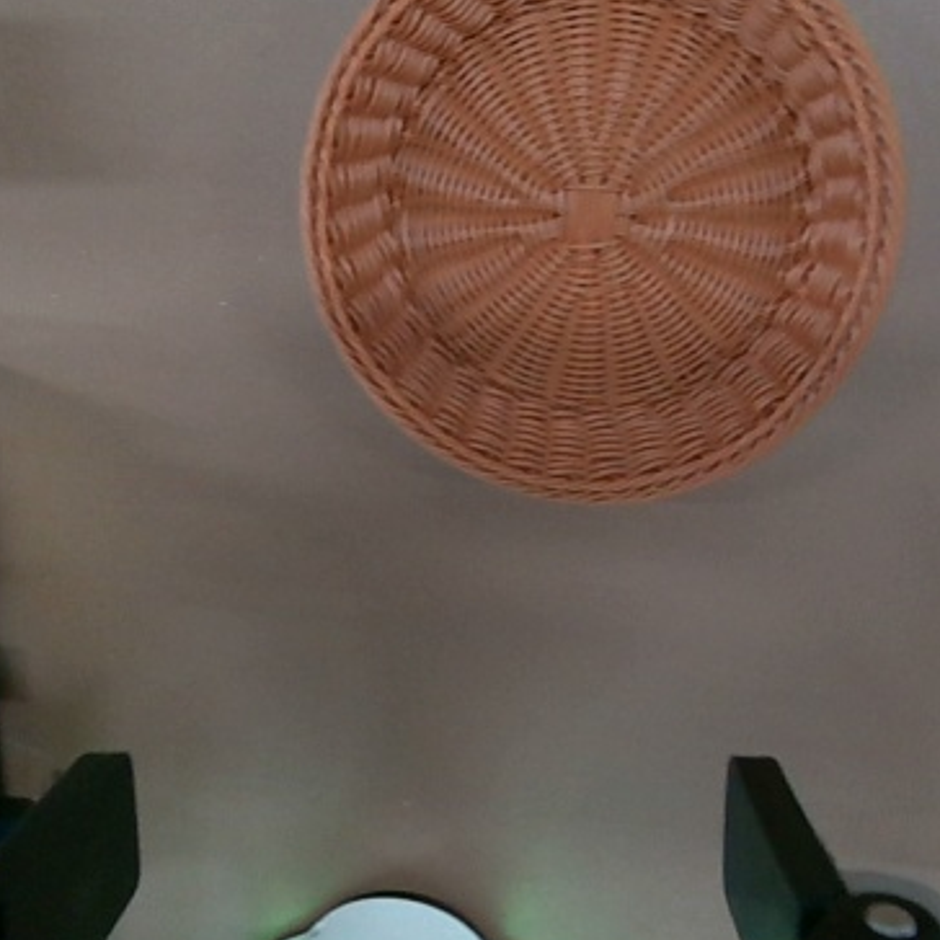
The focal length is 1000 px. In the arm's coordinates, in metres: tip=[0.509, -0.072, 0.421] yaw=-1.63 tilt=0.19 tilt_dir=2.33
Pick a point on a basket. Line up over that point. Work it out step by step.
Basket: pixel (605, 158)
Going straight down, the gripper lands at: (583, 322)
Offset right in the image ≈ 0.010 m
Offset up in the image ≈ 0.087 m
Image right, in the arm's axes = (cos(yaw), sin(yaw)) = (cos(-1.63), sin(-1.63)) = (-0.059, -0.998)
Image up, in the arm's axes = (-sin(yaw), cos(yaw)) = (0.998, -0.059)
Move = offset right × image right + offset up × image up = 0.010 × (-0.059, -0.998) + 0.087 × (0.998, -0.059) = (0.086, -0.015) m
Target = tip + move = (0.509, -0.072) + (0.086, -0.015) = (0.595, -0.087) m
Length of the move = √(0.086² + (-0.015)²) = 0.087 m
Lined up before moving (within 0.02 m)? 0.087 ≥ 0.02, so no
